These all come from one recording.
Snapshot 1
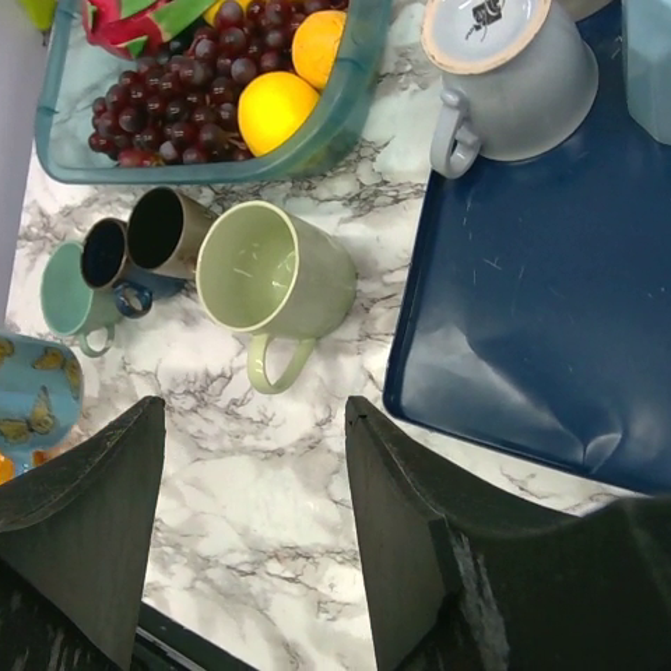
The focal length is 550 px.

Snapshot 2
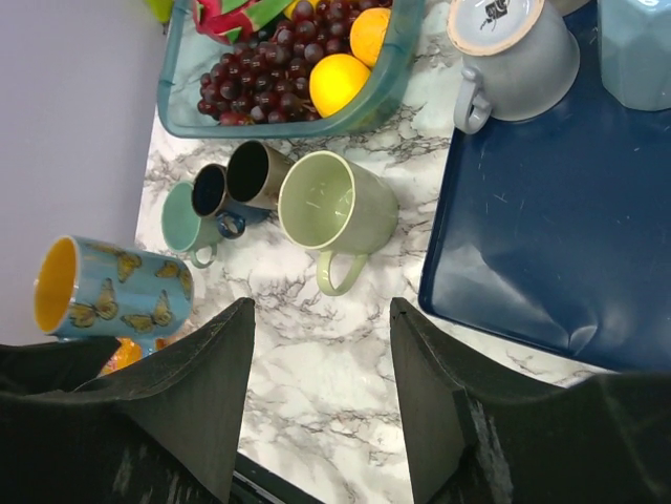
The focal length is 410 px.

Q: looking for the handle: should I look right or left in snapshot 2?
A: Right.
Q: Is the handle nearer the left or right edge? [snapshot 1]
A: Right.
